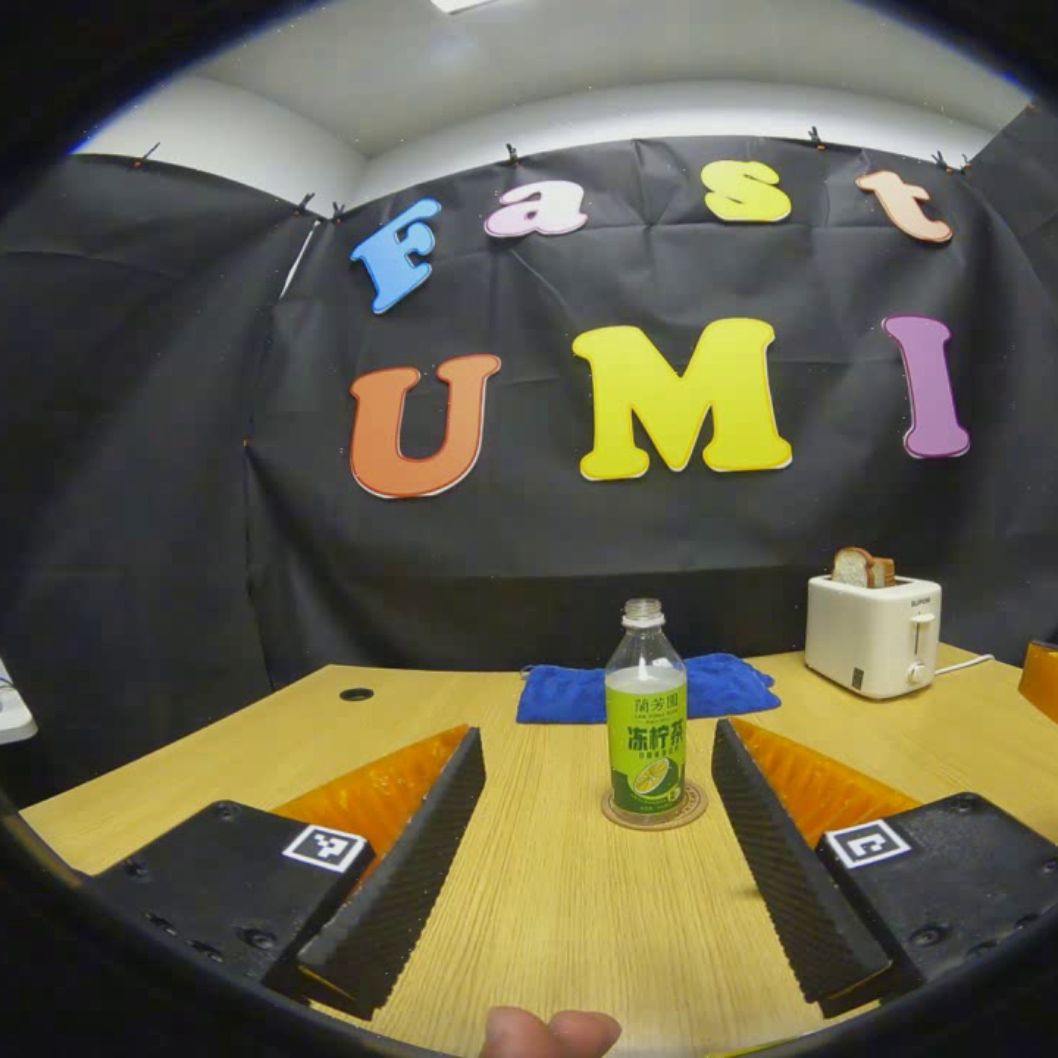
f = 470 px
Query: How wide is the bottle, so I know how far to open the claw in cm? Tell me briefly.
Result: Approximately 5.3 centimeters.
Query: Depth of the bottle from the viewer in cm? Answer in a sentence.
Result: It's about 28.5 centimeters away.
